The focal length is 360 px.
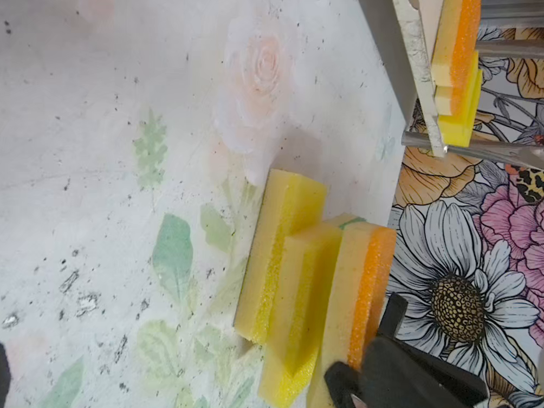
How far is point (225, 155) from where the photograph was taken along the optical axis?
0.709 ft

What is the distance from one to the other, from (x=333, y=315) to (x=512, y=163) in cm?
54.6

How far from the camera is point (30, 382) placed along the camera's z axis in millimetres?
131

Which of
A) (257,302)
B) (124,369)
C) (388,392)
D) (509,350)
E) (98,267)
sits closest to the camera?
(388,392)

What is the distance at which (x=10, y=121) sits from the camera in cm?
10.0

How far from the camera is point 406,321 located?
0.803 metres

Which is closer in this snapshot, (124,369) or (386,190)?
(124,369)

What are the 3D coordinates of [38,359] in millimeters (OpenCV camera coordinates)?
(-90, 57, 132)

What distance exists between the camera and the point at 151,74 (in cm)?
14.9

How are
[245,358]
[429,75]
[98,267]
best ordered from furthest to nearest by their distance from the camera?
[429,75] → [245,358] → [98,267]

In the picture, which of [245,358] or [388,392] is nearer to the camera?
[388,392]

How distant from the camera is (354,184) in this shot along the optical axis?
489mm

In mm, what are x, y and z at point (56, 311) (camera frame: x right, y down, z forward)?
(-85, 40, 135)

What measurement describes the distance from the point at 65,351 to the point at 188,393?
11.6 cm

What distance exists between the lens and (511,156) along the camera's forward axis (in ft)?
2.157

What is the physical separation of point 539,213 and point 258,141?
0.671m

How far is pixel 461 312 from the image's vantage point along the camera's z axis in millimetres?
771

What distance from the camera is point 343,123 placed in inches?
15.78

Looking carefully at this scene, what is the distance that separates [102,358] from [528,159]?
67.7 cm

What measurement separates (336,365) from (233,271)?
79 millimetres

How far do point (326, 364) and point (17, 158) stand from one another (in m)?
0.208

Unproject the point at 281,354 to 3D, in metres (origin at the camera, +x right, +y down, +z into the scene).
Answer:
(0.003, 0.094, 0.268)

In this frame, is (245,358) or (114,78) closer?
(114,78)
